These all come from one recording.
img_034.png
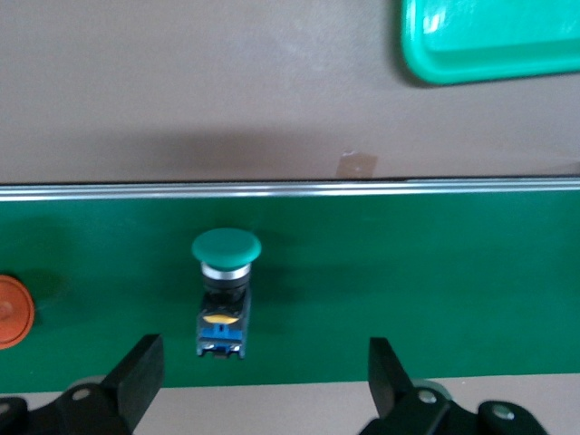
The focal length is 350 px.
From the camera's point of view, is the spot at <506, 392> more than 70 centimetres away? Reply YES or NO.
NO
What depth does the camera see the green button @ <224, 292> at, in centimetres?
I'd estimate 20.9 centimetres.
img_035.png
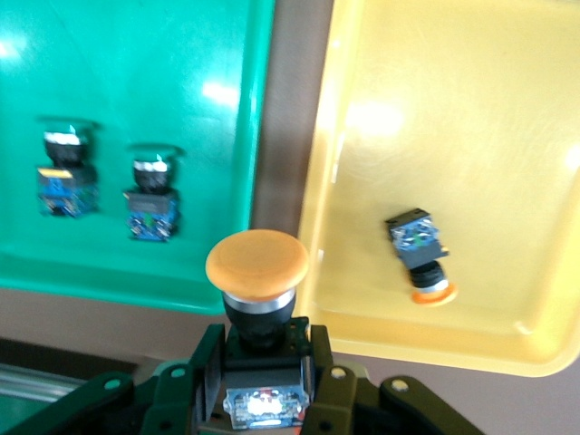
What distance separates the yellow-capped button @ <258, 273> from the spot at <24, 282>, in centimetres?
Straight line: 29.2 centimetres.
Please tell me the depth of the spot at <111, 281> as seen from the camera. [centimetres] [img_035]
I'd say 31.8 centimetres.
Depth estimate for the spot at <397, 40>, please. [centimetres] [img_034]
Approximately 24.7 centimetres.
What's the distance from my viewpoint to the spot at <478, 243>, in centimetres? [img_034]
I'd say 23.1 centimetres.
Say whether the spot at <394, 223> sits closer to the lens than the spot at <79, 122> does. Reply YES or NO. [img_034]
YES
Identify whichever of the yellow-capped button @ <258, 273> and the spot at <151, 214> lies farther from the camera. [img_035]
That's the spot at <151, 214>.
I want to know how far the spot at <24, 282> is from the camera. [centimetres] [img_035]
Roughly 30.7 centimetres.
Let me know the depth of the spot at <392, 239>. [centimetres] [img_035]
Estimated at 30.3 centimetres.
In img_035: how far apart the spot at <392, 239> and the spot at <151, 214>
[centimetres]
roughly 20.3 centimetres
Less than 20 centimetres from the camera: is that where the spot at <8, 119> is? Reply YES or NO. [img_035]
NO
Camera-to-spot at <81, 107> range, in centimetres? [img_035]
I'd estimate 29.2 centimetres.
